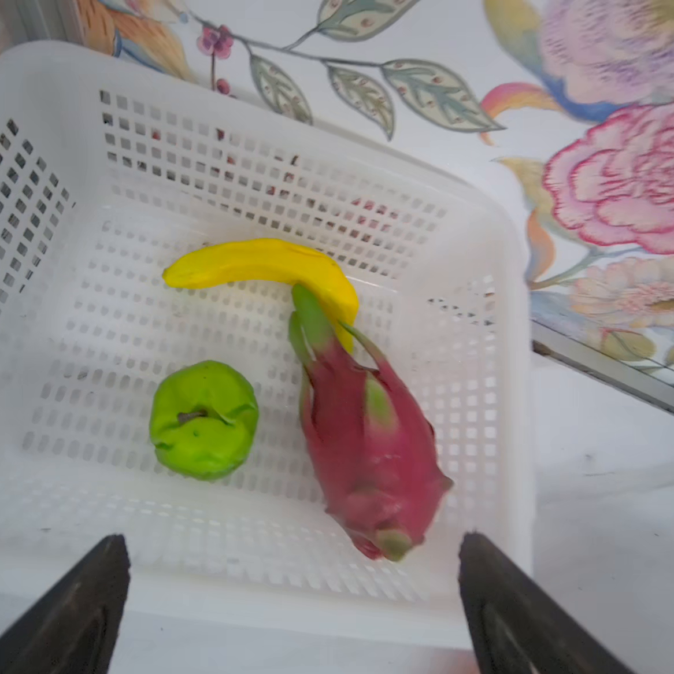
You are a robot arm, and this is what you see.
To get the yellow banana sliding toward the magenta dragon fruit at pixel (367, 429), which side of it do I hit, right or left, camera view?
left

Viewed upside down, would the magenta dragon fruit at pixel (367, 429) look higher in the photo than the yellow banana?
yes

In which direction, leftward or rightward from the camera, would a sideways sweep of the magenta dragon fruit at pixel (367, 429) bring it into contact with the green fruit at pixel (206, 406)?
leftward

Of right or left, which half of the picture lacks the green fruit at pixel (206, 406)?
right

